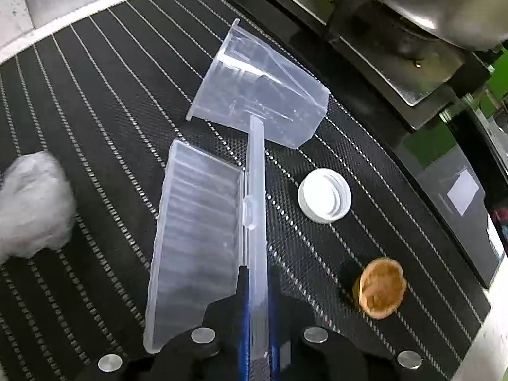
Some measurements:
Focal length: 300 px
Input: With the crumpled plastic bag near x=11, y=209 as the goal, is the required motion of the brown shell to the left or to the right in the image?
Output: Left.
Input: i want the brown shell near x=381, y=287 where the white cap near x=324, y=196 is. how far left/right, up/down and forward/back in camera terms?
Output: 0.034 metres to the left, 0.055 metres up and 0.012 metres forward.
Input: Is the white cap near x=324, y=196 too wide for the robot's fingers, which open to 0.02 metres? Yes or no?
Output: Yes.
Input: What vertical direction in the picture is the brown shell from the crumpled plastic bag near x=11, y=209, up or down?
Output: Down.
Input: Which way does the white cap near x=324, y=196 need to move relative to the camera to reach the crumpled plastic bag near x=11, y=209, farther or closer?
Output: Closer.
